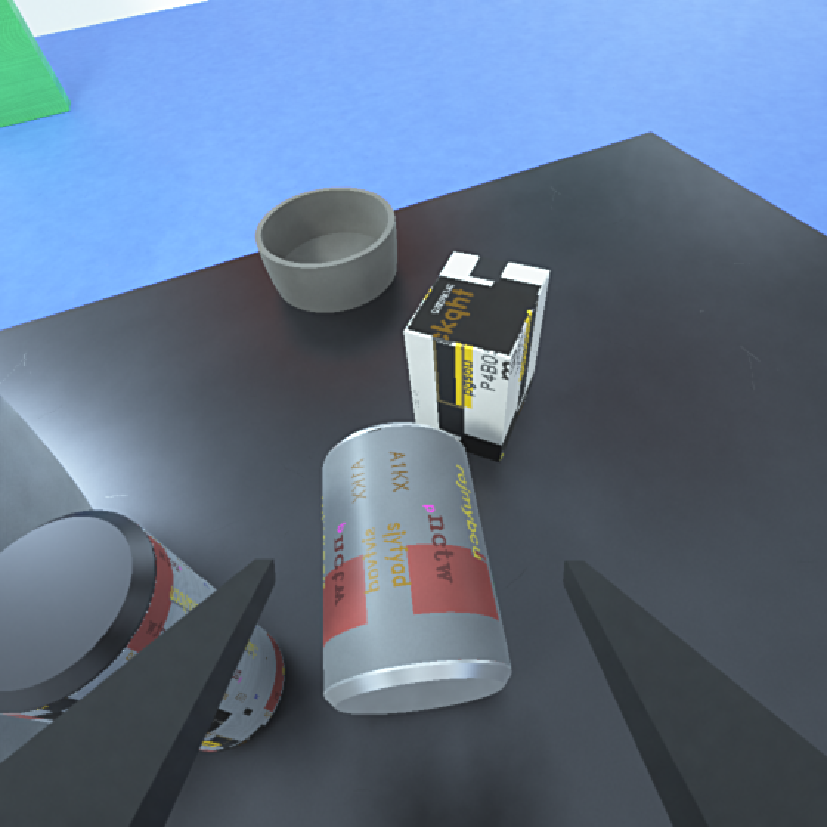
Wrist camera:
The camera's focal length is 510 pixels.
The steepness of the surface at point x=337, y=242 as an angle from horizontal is 0°.
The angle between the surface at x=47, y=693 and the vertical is 45°.
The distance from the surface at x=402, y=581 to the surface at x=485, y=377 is 10.6 centimetres.
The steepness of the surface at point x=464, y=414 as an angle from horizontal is 90°.
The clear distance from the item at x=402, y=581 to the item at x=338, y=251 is 16.4 centimetres.
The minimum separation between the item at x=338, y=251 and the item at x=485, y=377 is 9.3 centimetres.
